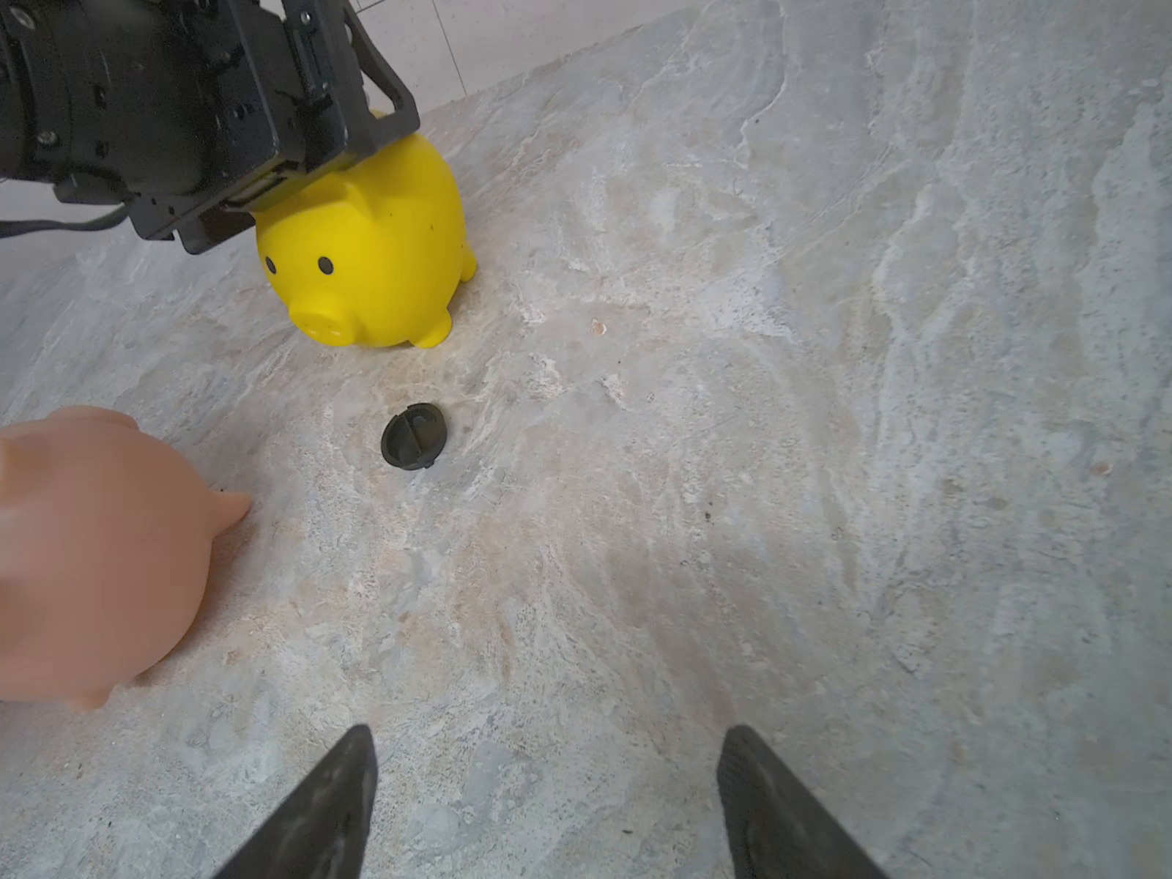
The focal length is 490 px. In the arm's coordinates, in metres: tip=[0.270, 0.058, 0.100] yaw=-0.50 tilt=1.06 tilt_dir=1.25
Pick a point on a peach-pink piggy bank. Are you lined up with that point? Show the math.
Peach-pink piggy bank: at (57, 547)
Going straight down, the gripper lands at: (629, 773)
Gap right in the picture: about -0.197 m
Gap up in the picture: about 0.066 m
Picture right, in the arm's axes = (cos(yaw), sin(yaw)) = (cos(-0.50), sin(-0.50)) = (0.878, -0.479)
Picture up, in the arm's axes = (-sin(yaw), cos(yaw)) = (0.479, 0.878)
Move = gap right * picture right + gap up * picture up = -0.197 * (0.878, -0.479) + 0.066 * (0.479, 0.878) = (-0.141, 0.152) m
Target = tip + move = (0.270, 0.058) + (-0.141, 0.152) = (0.129, 0.210) m
Distance to move = sqrt((-0.141)^2 + 0.152^2) = 0.207 m
Lined up (within 0.02 m)? 0.207 >= 0.02, so no
